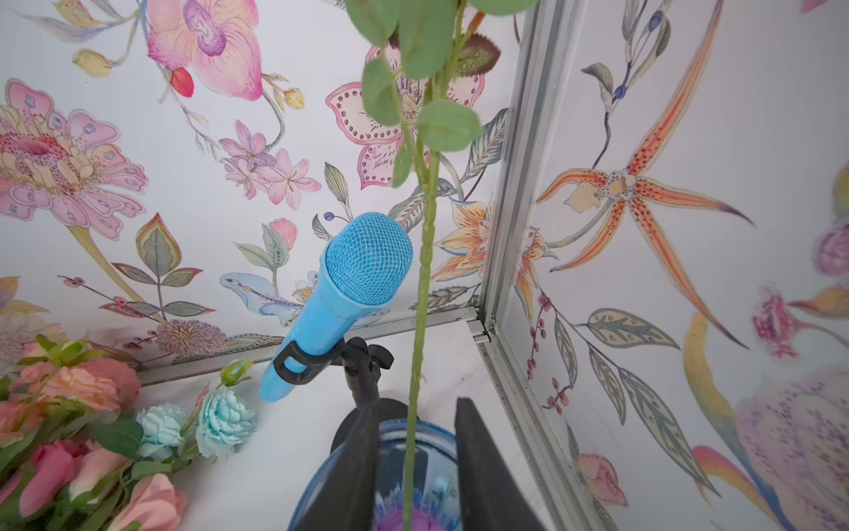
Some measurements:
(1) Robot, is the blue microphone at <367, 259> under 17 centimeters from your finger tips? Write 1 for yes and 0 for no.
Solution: 1
